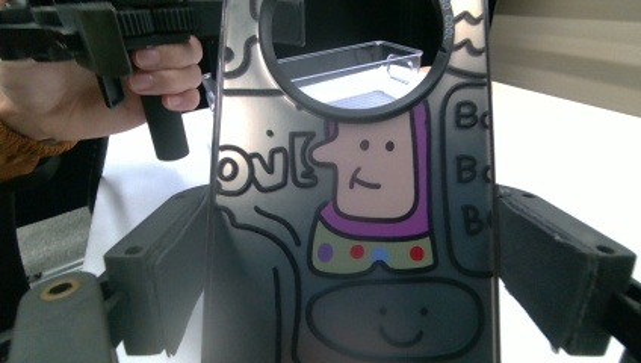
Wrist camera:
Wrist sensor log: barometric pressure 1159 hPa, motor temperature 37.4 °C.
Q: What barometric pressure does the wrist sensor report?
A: The wrist sensor reports a barometric pressure of 1159 hPa.
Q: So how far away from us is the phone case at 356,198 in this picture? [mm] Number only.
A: 79
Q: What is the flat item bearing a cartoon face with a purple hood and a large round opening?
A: A phone case
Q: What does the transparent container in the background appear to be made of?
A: Clear plastic
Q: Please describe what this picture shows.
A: A gripper's two dark jaws are positioned on either side of a phone case decorated with a cartoon character, with a white table, a clear container and a hand holding a black device behind it.
